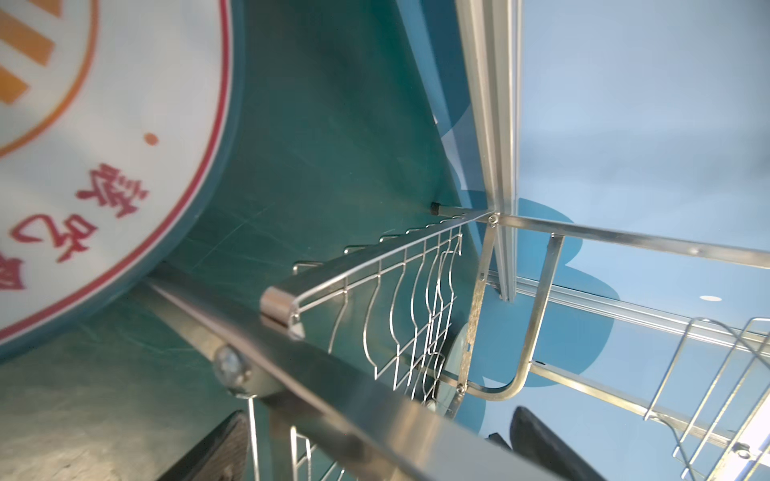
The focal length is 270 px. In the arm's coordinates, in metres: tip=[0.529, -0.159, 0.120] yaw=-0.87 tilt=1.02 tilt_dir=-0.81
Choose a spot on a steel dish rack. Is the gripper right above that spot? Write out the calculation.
Steel dish rack: pixel (322, 441)
Spot straight below the gripper: (221, 322)
Gap right in the picture ≈ -0.026 m, after correcting for the viewing angle (in raw pixels, the point is right of the landing spot)
Gap up in the picture ≈ 0.016 m, after correcting for the viewing angle (in raw pixels, the point is below the landing spot)
Picture right, in the arm's axes = (cos(yaw), sin(yaw)) = (cos(-0.87), sin(-0.87)) = (0.645, -0.764)
Picture up, in the arm's axes = (-sin(yaw), cos(yaw)) = (0.764, 0.645)
Move = gap right × picture right + gap up × picture up = -0.026 × (0.645, -0.764) + 0.016 × (0.764, 0.645) = (-0.005, 0.030) m
Goal = tip + move = (0.529, -0.159) + (-0.005, 0.030) = (0.524, -0.129) m
Distance to move = √((-0.005)² + 0.030²) = 0.030 m
Lined up (within 0.02 m)? 0.030 ≥ 0.02, so no
